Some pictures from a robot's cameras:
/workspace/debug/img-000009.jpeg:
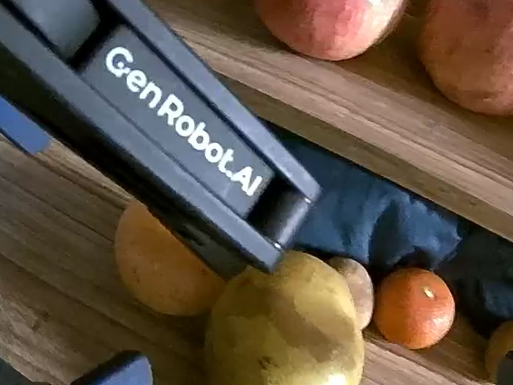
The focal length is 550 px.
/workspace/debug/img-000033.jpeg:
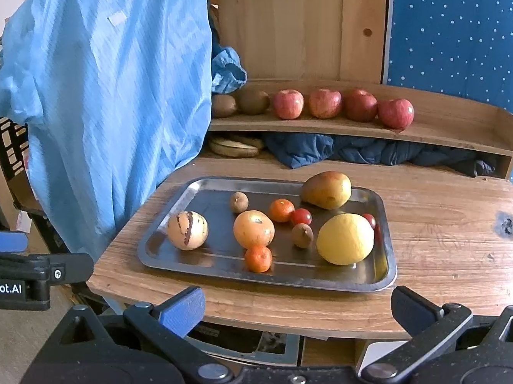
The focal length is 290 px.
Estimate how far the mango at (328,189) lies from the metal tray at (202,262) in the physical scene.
about 0.186 m
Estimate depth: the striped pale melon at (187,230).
about 0.308 m
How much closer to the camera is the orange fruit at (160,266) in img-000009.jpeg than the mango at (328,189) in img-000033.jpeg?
0.202 m
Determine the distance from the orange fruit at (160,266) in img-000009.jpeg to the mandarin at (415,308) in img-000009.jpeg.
about 0.097 m
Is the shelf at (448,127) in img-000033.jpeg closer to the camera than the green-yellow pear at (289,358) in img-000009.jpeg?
no
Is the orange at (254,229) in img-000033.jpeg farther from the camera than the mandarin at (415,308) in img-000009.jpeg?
yes
